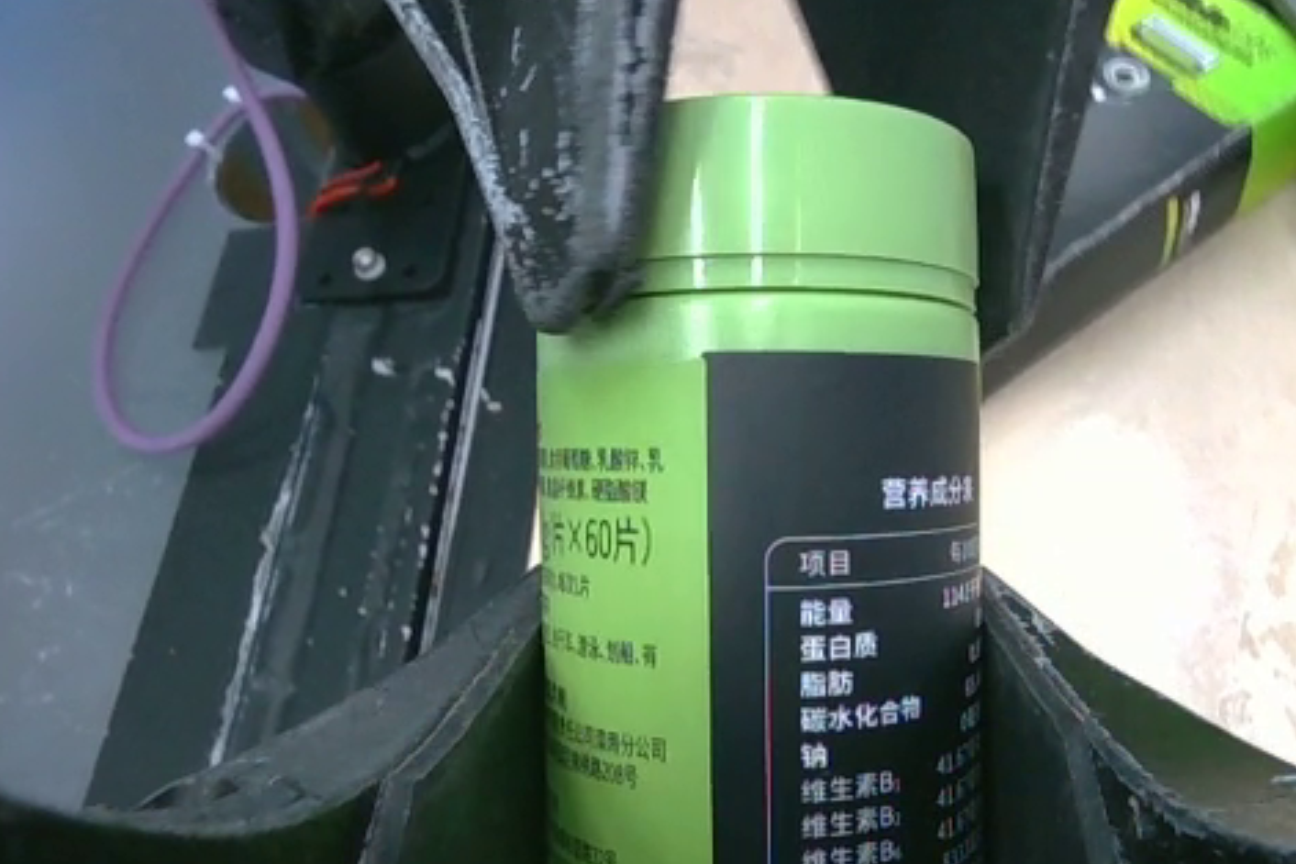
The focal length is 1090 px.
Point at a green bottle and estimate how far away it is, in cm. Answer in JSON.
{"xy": [766, 614], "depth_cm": 9.8}
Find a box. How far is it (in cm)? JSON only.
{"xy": [1206, 111], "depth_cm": 37.4}
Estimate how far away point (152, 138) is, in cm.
54.1
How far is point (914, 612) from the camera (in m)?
0.104
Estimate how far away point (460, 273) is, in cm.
46.5
